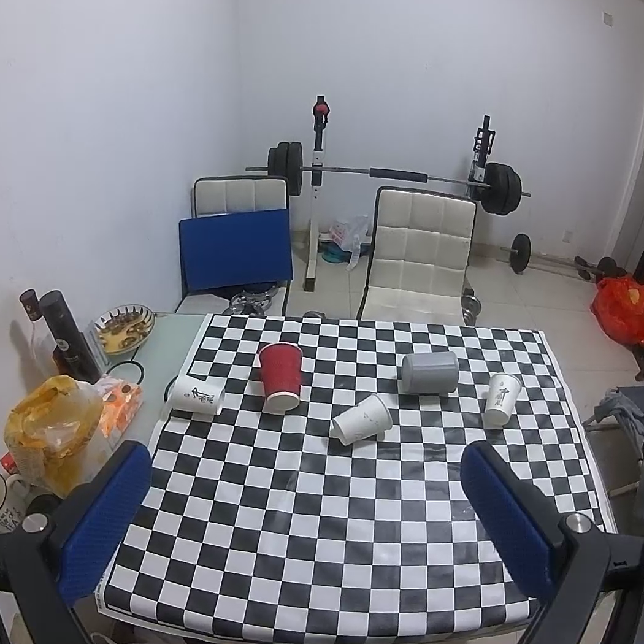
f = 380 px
To grasp the red cup at 280,376, the gripper must open about 7.7cm.
By my estimate, the plain white cup at 361,419 is 62.5cm from the camera.
Of the white printed cup at 502,398 and the yellow bag at 53,435, the camera is farther from the white printed cup.
Tip to tip, the red cup at 280,376 measures about 13.6cm.
As the crow flies, the grey cup at 430,373 to the barbell rack at 316,172 is 170.8cm.
Between the grey cup at 430,373 and the black-and-white checkered table at 302,505, the one that lies farther from the camera is the grey cup.
